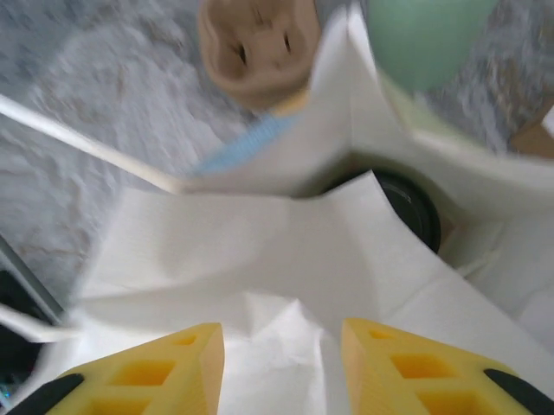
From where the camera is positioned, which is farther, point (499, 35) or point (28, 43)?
point (28, 43)

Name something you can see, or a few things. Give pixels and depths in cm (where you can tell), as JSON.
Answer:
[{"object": "black round lid", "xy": [409, 206], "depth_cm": 22.2}, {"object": "napkin", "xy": [260, 259]}]

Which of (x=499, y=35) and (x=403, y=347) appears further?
(x=499, y=35)

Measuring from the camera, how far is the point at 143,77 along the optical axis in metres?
0.43

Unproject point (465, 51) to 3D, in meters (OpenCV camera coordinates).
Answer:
(0.172, -0.144, 0.308)

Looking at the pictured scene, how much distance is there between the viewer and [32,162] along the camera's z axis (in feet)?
1.50

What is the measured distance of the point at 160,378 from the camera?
0.07m

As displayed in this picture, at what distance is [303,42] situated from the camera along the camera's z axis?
0.29 m

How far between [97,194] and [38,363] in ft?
0.69

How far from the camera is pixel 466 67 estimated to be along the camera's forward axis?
34.8 centimetres

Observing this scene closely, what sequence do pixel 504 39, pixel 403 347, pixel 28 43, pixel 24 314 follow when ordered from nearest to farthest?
1. pixel 403 347
2. pixel 504 39
3. pixel 24 314
4. pixel 28 43

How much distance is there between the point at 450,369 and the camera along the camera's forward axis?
0.07m

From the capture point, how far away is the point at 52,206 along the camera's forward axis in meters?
0.44

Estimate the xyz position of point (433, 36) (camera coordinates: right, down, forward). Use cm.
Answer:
(12.3, -13.6, 26.6)

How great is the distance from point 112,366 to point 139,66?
45.3cm

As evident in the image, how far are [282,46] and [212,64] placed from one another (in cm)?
7.3

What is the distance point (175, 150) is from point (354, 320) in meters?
0.37

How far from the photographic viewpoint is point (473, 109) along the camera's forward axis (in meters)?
0.34
